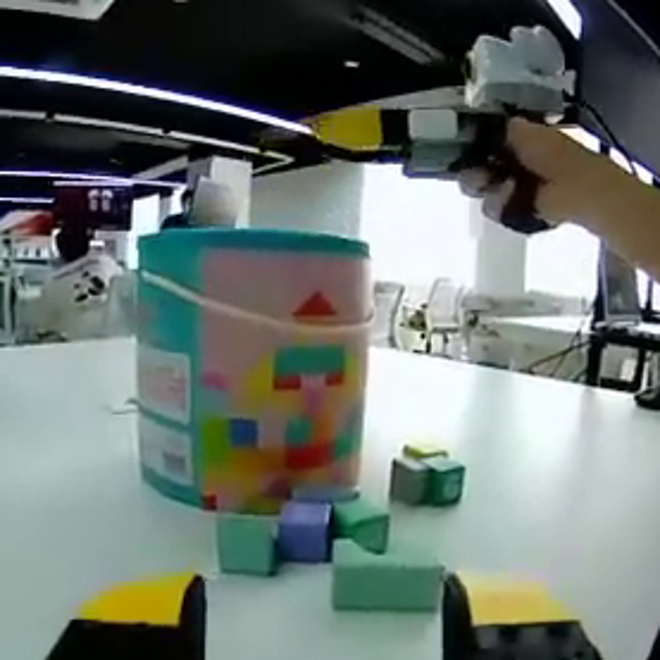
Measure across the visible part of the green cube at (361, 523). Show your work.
Actual span ≈ 3.6 cm
Edges: (334, 511), (387, 534)
Span in the image = √((387 − 334)² + (534 − 511)²) = 58 px
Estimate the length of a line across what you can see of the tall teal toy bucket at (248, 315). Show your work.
Actual span ≈ 17.0 cm
Edges: (139, 370), (365, 370)
Span in the image = 365 − 139 = 226 px
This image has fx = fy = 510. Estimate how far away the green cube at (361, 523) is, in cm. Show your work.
Depth = focal length × actual span ÷ span in the image = 510 × 3.6 ÷ 58 = 31.7 cm
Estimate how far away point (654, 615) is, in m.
0.22
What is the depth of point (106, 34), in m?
3.01
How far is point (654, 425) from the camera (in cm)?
60.3
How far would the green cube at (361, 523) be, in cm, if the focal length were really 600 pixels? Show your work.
Depth = focal length × actual span ÷ span in the image = 600 × 3.6 ÷ 58 = 37.2 cm
